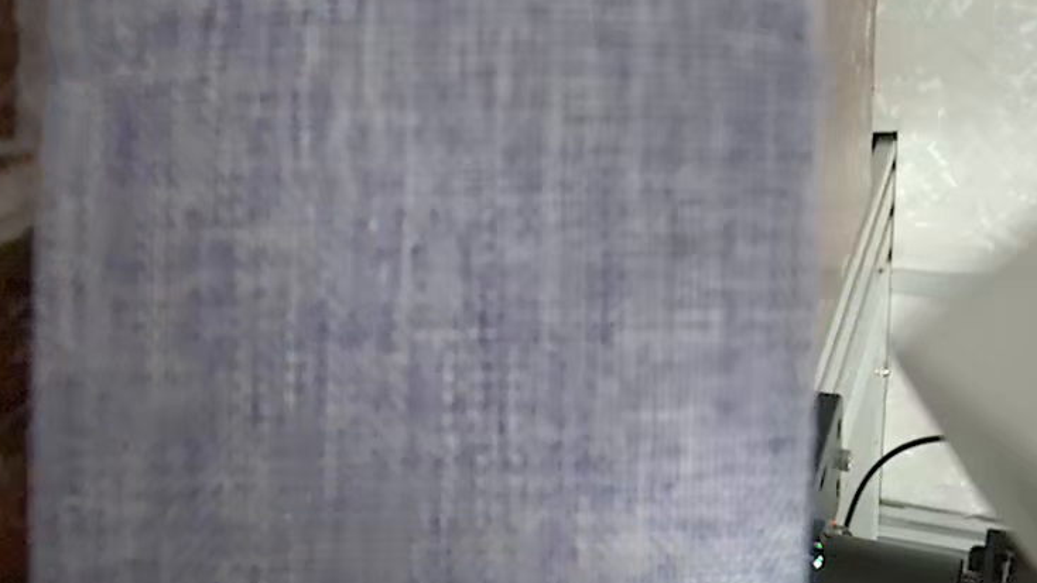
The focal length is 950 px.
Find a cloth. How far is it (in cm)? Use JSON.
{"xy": [421, 373], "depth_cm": 6.9}
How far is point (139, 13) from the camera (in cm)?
7.3
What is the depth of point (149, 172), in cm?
7.2
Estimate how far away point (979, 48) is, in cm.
53.4
